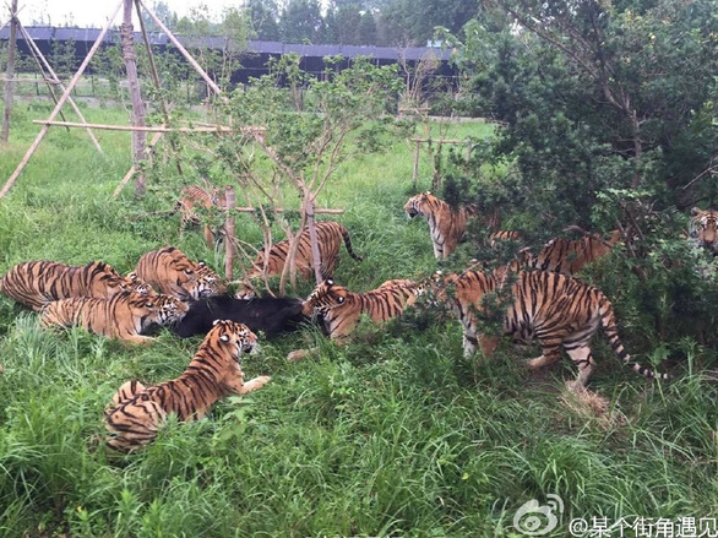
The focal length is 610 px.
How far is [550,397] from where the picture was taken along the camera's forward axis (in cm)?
377

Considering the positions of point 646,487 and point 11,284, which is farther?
point 11,284

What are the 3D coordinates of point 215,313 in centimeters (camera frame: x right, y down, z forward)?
(-116, 35, 492)

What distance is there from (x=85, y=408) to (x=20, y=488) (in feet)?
1.89

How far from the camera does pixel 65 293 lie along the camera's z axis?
530cm

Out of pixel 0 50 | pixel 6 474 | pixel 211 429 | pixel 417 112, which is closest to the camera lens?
pixel 6 474

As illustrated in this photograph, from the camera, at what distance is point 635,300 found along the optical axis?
399cm

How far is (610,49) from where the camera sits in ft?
12.6

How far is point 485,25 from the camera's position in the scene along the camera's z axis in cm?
533

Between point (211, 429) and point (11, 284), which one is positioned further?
point (11, 284)

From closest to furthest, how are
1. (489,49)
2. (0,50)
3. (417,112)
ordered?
(489,49) < (417,112) < (0,50)

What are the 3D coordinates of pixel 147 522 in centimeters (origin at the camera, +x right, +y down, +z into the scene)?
(-89, 107, 259)

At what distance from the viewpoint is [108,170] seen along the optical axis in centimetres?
958

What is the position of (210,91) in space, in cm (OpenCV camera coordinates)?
(-186, -221, 762)

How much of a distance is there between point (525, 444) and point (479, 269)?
116 centimetres

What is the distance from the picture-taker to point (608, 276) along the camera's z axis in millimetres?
4589

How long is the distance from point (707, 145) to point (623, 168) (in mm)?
554

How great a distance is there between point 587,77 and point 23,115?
45.5 feet

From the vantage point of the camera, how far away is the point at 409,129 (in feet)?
17.4

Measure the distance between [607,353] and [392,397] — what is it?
5.25ft

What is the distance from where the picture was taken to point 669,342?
4.05m

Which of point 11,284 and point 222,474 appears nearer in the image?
point 222,474

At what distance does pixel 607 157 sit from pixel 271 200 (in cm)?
268
